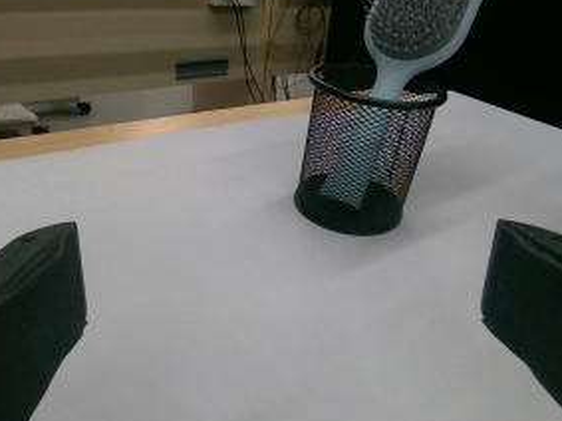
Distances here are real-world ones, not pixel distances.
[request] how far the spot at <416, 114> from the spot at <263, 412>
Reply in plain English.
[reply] 18.9 cm or so.
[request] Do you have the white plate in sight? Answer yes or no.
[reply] No
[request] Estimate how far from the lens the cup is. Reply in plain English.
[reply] About 27.9 cm.
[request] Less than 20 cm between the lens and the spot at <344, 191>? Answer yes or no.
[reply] No
